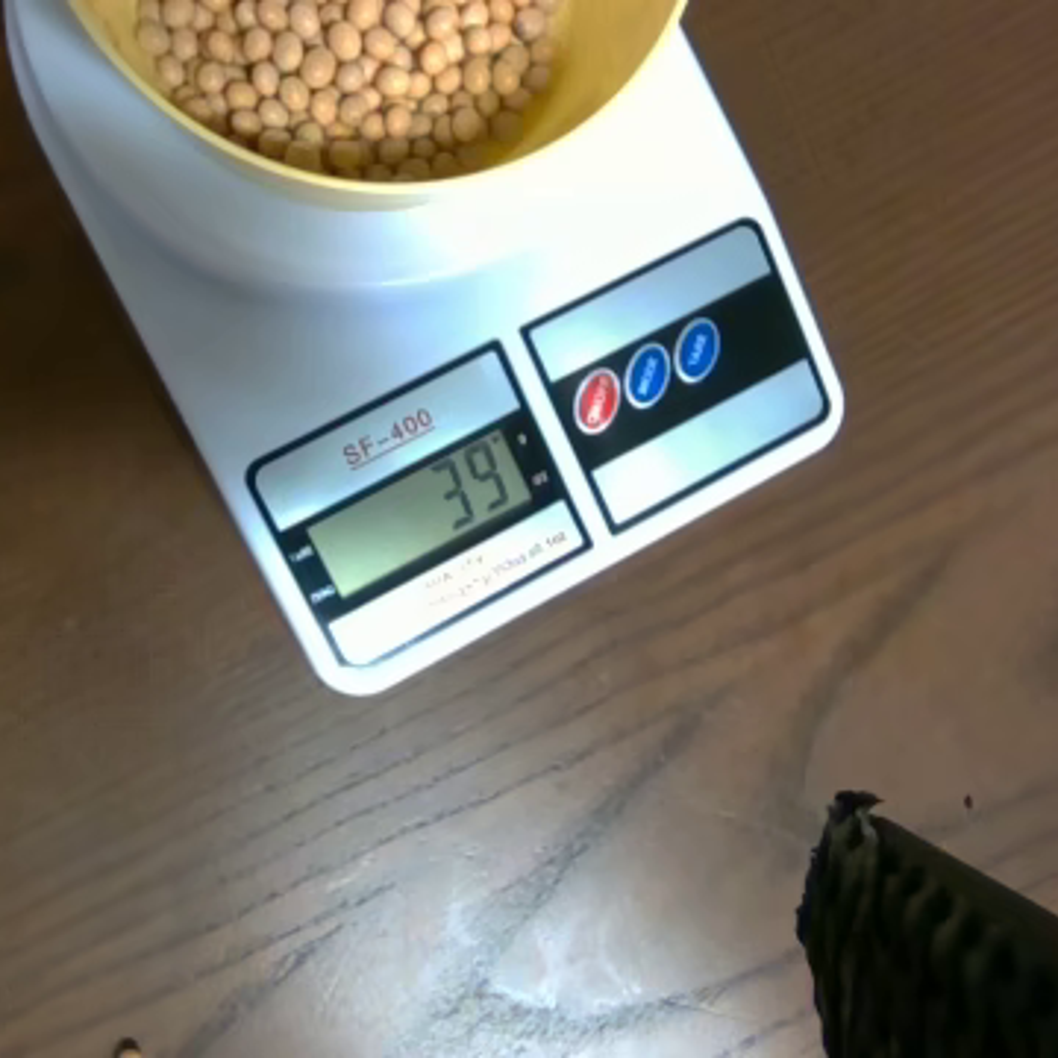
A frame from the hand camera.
### If the white scale at (495, 377) had to go to where the bowl at (612, 54) is, what would the move be in the camera's left/right, up/down and forward/back directions? (in centimeters)
1.7 centimeters right, 5.4 centimeters up, 4.7 centimeters back

### in the photo, does the bowl at (612, 54) have to go down or up to get to the display?
Down

### With the gripper camera view in mind, would the display be narrower than 0.76 centimeters? Yes or no?
No

